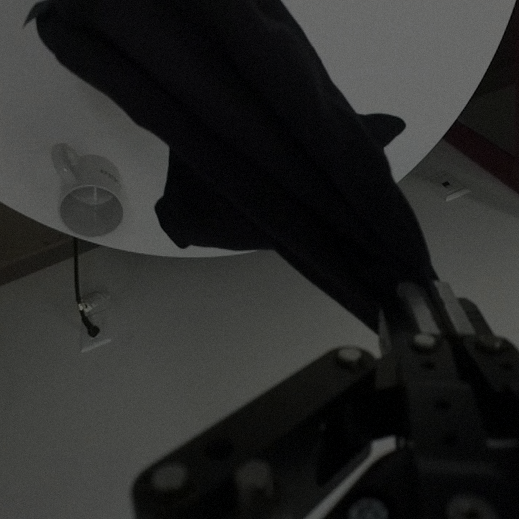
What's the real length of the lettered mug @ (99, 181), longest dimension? 109 mm.
